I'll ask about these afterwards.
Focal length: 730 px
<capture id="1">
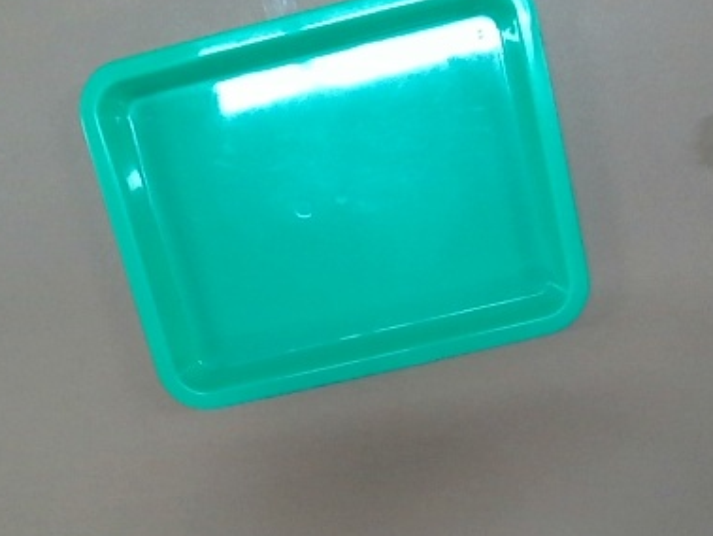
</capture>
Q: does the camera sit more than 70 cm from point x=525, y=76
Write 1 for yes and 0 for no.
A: 0
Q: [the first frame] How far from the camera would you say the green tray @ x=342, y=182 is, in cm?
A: The green tray @ x=342, y=182 sits 55.5 cm from the camera.
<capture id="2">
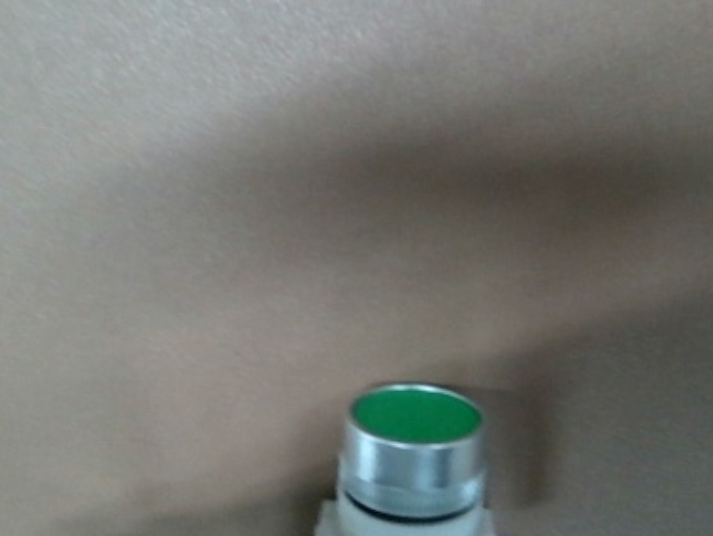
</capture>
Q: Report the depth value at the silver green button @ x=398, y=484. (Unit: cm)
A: The silver green button @ x=398, y=484 is at a depth of 13.0 cm.
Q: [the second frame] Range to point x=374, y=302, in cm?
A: Looking through the camera, point x=374, y=302 is about 14.7 cm away.
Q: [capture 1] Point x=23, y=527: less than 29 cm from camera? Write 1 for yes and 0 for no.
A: 0
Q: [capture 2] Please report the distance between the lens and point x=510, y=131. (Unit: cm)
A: Point x=510, y=131 appears at a camera distance of 13.8 cm.
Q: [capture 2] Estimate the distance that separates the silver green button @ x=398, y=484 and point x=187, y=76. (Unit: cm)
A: The distance from the silver green button @ x=398, y=484 to point x=187, y=76 is 8.4 cm.
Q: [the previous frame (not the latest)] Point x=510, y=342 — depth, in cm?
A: Seen from the camera, point x=510, y=342 lies at a depth of 53.7 cm.
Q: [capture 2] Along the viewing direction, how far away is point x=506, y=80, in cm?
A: The camera sees point x=506, y=80 at a depth of 13.5 cm.
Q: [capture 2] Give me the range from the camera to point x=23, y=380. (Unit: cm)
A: From the lens, point x=23, y=380 is about 15.5 cm away.
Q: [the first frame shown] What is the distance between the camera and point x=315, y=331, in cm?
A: The range from the camera to point x=315, y=331 is 57.2 cm.
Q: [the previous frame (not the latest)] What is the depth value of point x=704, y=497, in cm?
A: The depth of point x=704, y=497 is 57.3 cm.
